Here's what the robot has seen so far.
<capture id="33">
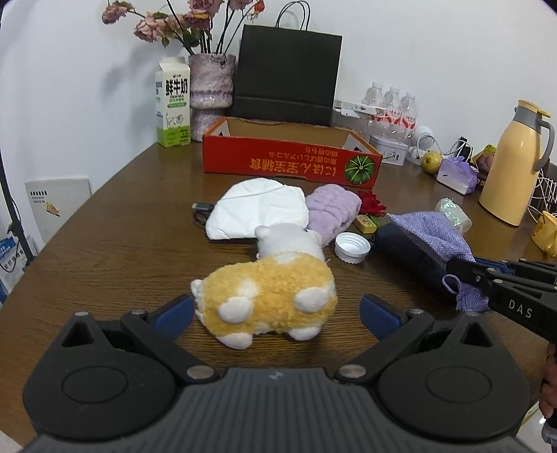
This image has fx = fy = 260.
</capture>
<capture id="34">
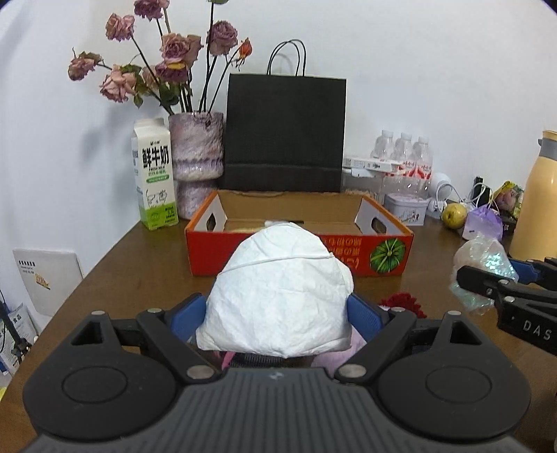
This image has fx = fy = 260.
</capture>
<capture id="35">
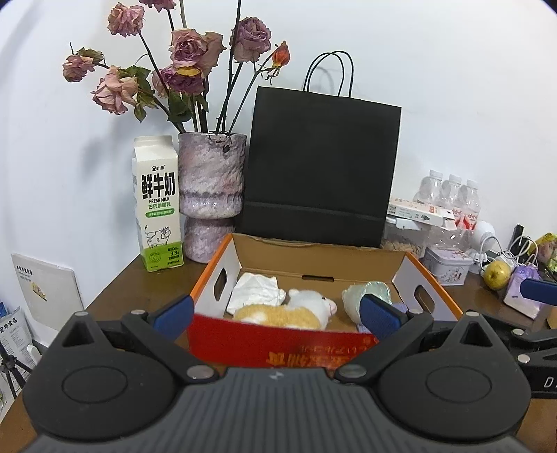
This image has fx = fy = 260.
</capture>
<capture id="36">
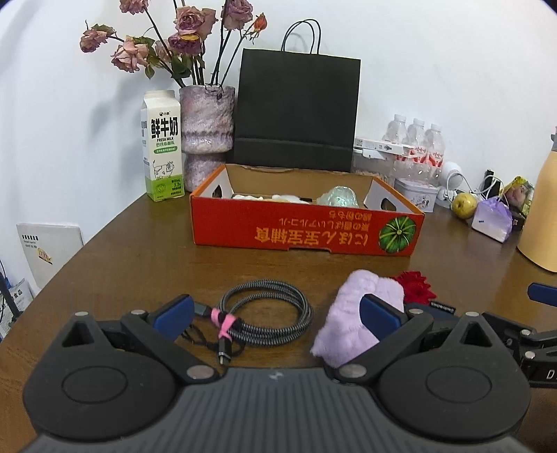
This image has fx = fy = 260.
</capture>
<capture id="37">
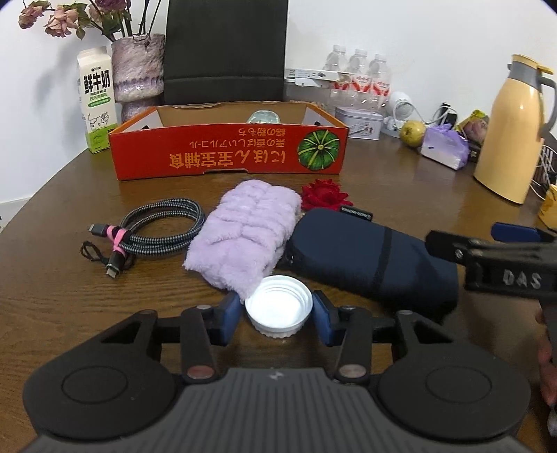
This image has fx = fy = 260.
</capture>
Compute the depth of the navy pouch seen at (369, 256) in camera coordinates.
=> Seen from the camera, the navy pouch seen at (369, 256) lies at a depth of 6.8 inches.
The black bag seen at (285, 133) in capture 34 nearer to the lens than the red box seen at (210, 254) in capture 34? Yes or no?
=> no
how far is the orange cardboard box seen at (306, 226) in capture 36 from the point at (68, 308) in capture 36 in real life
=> Between the point at (68, 308) in capture 36 and the orange cardboard box seen at (306, 226) in capture 36, the distance is 12.2 inches.
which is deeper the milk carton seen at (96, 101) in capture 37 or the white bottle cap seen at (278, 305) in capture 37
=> Out of the milk carton seen at (96, 101) in capture 37 and the white bottle cap seen at (278, 305) in capture 37, the one further from the camera is the milk carton.
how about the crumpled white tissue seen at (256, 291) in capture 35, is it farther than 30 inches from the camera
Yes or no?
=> no
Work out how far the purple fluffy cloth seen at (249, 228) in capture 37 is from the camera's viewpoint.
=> The purple fluffy cloth seen at (249, 228) in capture 37 is at a depth of 6.7 inches.
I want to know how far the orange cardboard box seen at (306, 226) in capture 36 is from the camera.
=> The camera is separated from the orange cardboard box seen at (306, 226) in capture 36 by 13.2 inches.
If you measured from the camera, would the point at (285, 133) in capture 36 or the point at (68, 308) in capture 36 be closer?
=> The point at (285, 133) in capture 36 and the point at (68, 308) in capture 36 differ in depth, and the closer of them is the point at (68, 308) in capture 36.
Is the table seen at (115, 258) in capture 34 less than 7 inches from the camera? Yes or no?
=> no
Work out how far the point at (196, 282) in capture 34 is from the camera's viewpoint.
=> The point at (196, 282) in capture 34 lies at roughly 13.6 inches from the camera.
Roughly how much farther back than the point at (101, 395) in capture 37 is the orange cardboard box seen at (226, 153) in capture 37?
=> Compared with the point at (101, 395) in capture 37, the orange cardboard box seen at (226, 153) in capture 37 is farther from the lens by 10.9 inches.
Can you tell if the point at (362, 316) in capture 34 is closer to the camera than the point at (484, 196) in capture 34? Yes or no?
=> yes
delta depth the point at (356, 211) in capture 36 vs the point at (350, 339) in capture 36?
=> Measured from the camera, the point at (356, 211) in capture 36 sits behind the point at (350, 339) in capture 36 by 6.2 inches.
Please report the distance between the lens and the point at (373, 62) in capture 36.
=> From the lens, the point at (373, 62) in capture 36 is about 21.0 inches away.
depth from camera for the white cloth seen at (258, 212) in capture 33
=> Relative to the camera, the white cloth seen at (258, 212) in capture 33 sits at a depth of 11.2 inches.
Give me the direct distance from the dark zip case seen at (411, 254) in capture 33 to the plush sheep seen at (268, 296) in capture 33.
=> Taking depth into account, the dark zip case seen at (411, 254) in capture 33 and the plush sheep seen at (268, 296) in capture 33 are 7.1 inches apart.
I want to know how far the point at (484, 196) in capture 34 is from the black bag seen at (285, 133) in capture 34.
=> The point at (484, 196) in capture 34 and the black bag seen at (285, 133) in capture 34 are 26.8 inches apart.
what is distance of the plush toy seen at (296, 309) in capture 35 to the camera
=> The plush toy seen at (296, 309) in capture 35 sits 11.0 inches from the camera.
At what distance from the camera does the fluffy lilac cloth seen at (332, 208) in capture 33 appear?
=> Seen from the camera, the fluffy lilac cloth seen at (332, 208) in capture 33 lies at a depth of 11.3 inches.
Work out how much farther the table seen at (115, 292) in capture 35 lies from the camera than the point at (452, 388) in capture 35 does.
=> From the viewpoint, the table seen at (115, 292) in capture 35 is farther than the point at (452, 388) in capture 35 by approximately 11.9 inches.
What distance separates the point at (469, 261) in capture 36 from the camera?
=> By my estimate, the point at (469, 261) in capture 36 is 13.9 inches from the camera.
